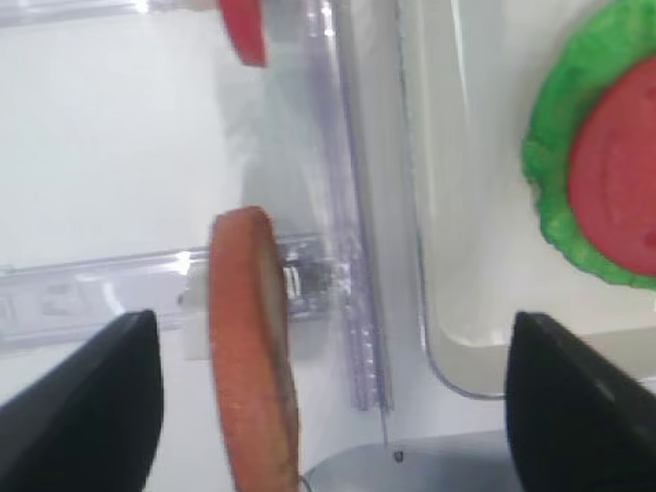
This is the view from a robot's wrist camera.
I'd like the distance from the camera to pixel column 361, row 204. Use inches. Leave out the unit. 10.8
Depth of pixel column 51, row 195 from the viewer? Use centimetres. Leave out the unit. 26.5
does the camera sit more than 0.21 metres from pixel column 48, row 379 No.
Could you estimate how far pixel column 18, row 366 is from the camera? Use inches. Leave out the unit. 11.5
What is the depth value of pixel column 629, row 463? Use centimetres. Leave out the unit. 7.9
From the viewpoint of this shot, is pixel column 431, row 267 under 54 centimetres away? Yes.
